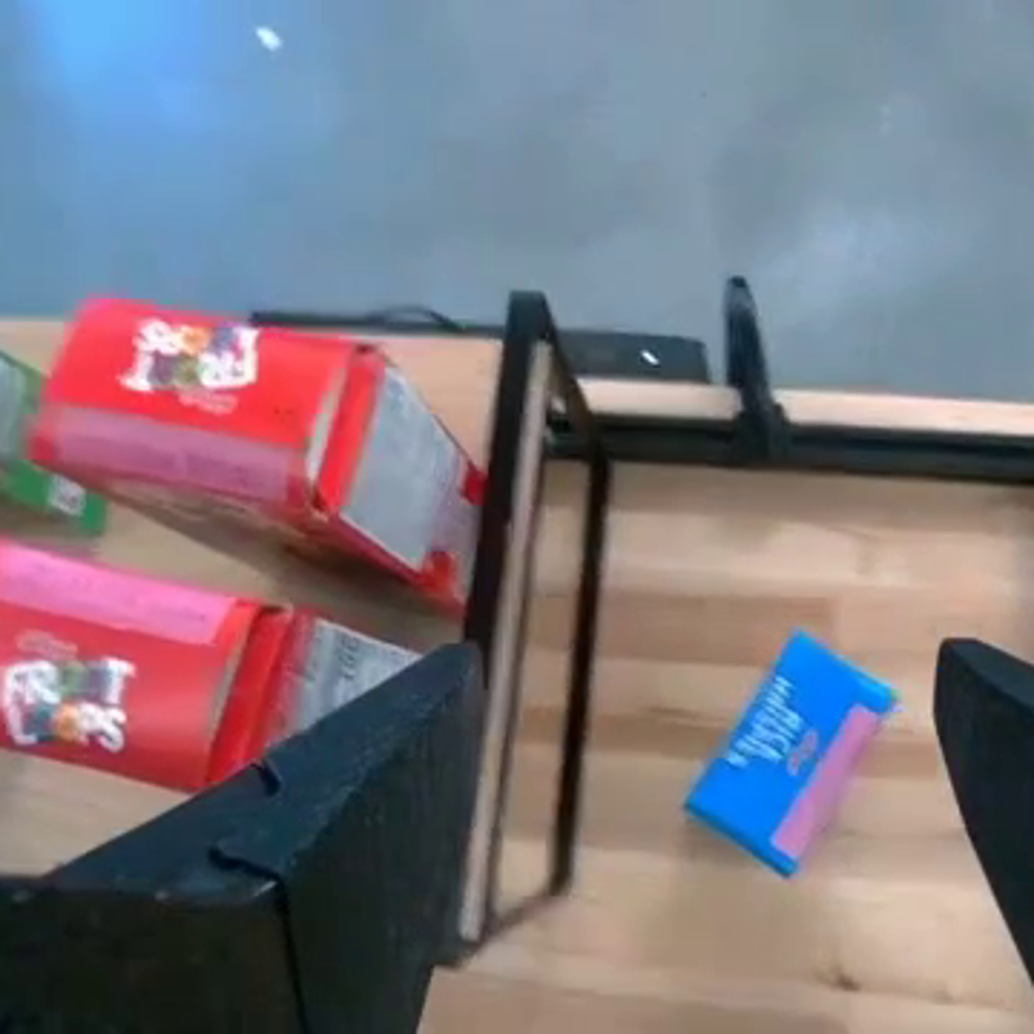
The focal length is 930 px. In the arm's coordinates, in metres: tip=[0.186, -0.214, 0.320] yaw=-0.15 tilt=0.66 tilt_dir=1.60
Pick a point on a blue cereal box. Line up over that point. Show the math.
Blue cereal box: at (771, 788)
Where the gripper would land: (750, 753)
Offset right in the picture ≈ 0.007 m
Offset up in the picture ≈ -0.011 m
Picture right, in the arm's axes = (cos(yaw), sin(yaw)) = (cos(-0.15), sin(-0.15)) = (0.989, -0.149)
Picture up, in the arm's axes = (-sin(yaw), cos(yaw)) = (0.149, 0.989)
Move = offset right × picture right + offset up × picture up = 0.007 × (0.989, -0.149) + (-0.011) × (0.149, 0.989) = (0.005, -0.012) m
New position = tip + move = (0.186, -0.214) + (0.005, -0.012) = (0.191, -0.226) m
Length of the move = √(0.005² + (-0.012)²) = 0.013 m
Lined up before moving (within 0.02 m)? 0.013 < 0.02, so yes
